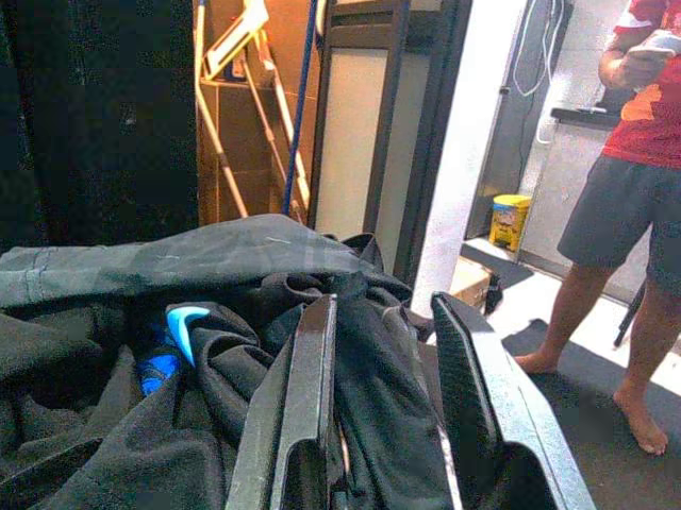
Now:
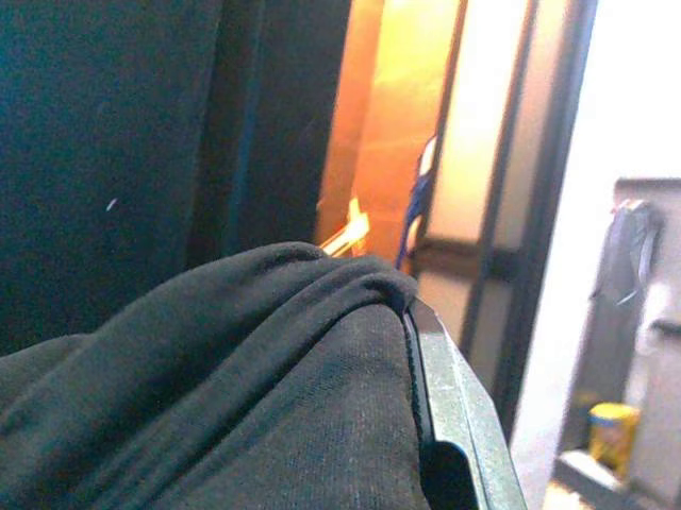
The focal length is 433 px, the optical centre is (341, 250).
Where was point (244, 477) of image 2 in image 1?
on the gripper
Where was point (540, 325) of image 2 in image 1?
[457, 96]
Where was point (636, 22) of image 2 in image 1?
out of view
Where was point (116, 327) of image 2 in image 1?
on the gripper
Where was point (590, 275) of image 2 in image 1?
[506, 42]
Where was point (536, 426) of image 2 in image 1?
[450, 199]
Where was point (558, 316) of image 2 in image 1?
[474, 86]
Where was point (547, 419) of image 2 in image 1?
[460, 192]
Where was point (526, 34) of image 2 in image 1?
out of view
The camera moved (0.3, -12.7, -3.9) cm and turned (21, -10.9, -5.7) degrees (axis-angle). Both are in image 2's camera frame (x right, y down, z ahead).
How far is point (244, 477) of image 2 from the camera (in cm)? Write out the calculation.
Match in image 1: it moves with the camera, so can't triangulate
Depth ~ 6.6 cm
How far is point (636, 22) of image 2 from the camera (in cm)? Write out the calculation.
Match in image 1: out of view, so can't triangulate
Depth ~ 103.6 cm
